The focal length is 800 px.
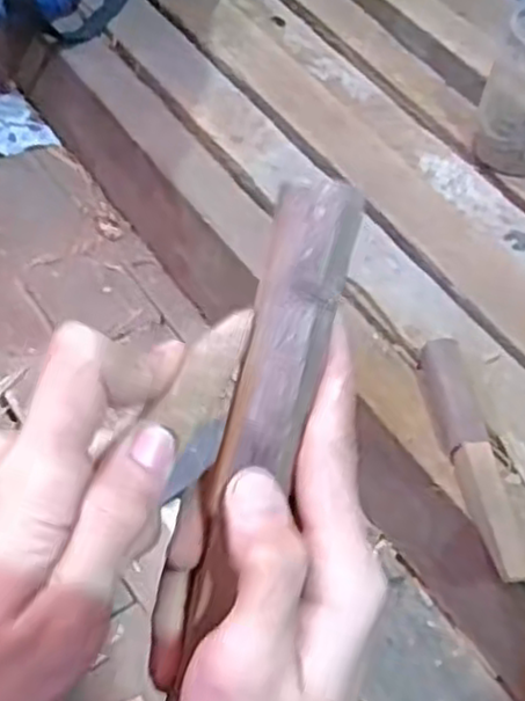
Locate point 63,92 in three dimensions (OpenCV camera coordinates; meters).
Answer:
(-0.248, -0.317, 1.028)

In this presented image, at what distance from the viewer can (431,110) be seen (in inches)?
38.39

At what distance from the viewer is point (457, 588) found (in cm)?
67.1

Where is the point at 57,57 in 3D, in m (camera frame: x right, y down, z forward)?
(-0.251, -0.354, 1.014)

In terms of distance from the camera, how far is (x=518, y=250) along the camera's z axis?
84.5cm

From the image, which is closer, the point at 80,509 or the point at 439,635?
the point at 80,509

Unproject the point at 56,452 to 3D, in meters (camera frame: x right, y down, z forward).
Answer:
(-0.053, 0.026, 0.201)

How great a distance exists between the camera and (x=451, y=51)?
1.163 metres

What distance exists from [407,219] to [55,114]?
1.628ft

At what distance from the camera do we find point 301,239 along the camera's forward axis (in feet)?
0.737

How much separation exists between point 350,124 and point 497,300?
272 millimetres

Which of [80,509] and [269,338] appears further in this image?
[269,338]

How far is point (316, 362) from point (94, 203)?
82.3cm

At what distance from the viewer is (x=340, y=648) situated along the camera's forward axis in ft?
0.718

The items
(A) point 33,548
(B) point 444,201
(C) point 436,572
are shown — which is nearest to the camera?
(A) point 33,548

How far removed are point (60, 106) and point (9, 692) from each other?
0.948 m

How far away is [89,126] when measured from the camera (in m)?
0.985

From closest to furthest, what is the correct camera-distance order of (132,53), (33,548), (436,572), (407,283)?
(33,548), (436,572), (407,283), (132,53)

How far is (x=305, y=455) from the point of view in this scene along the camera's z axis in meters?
0.233

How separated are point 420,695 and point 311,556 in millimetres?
511

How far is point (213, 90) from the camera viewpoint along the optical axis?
3.173 ft

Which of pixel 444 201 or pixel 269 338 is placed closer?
pixel 269 338

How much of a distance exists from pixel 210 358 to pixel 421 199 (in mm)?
689
